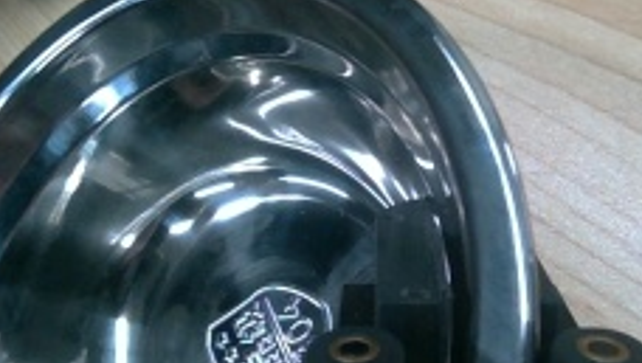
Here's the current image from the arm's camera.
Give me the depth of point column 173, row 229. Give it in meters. I'd estimate 0.149 meters.
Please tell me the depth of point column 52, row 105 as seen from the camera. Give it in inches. 5.7 inches.
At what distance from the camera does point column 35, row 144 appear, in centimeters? I'd say 14.8 centimeters.
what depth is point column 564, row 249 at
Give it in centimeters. I'd estimate 11.5 centimeters.
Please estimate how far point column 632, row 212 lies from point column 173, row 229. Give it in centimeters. I get 10.1 centimeters.
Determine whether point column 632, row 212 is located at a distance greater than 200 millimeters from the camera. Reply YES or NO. NO
